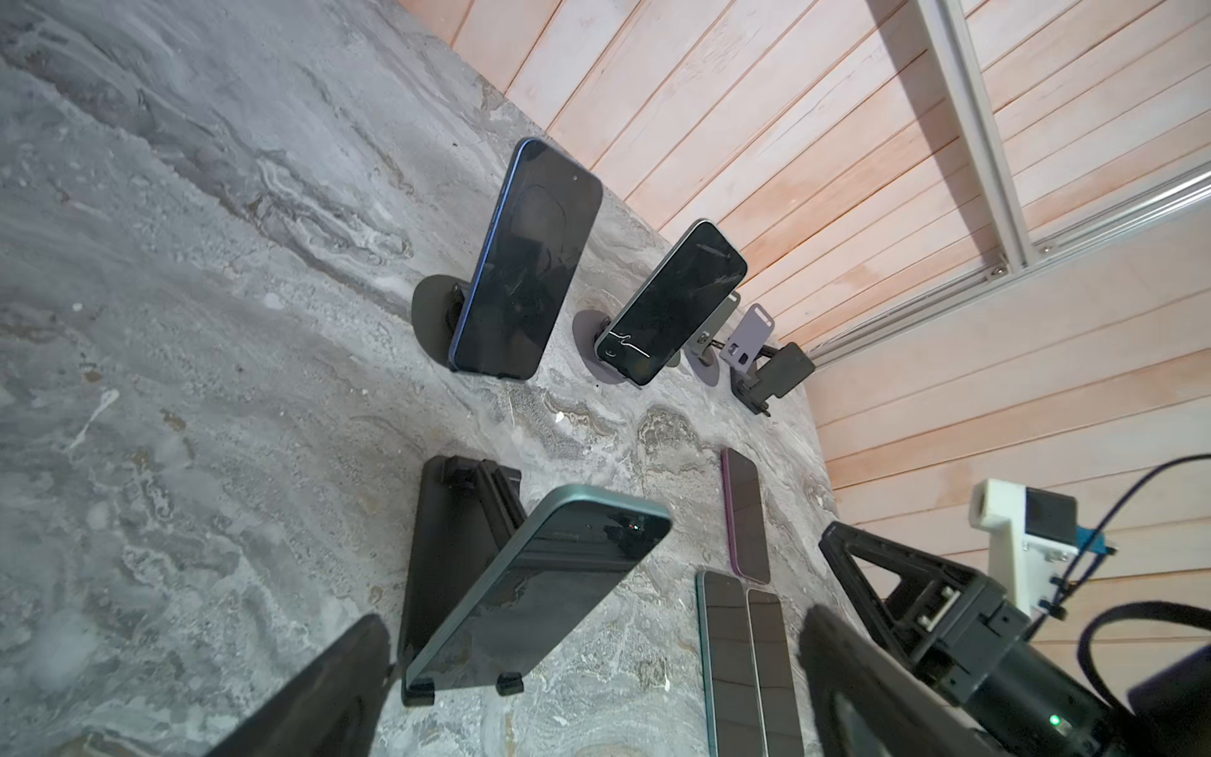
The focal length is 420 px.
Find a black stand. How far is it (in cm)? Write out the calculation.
Pixel: (788, 366)
Edge pixels: (741, 400), (797, 345)
Span in the image = sqrt((797 - 741)^2 + (400 - 345)^2) = 78 px
Real span ≈ 10.4 cm
Distance from the camera = focal length * real span / span in the image = 420 * 10.4 / 78 = 56.0 cm
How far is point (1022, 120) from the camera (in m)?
0.528
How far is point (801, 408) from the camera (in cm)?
76.0
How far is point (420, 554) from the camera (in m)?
0.249
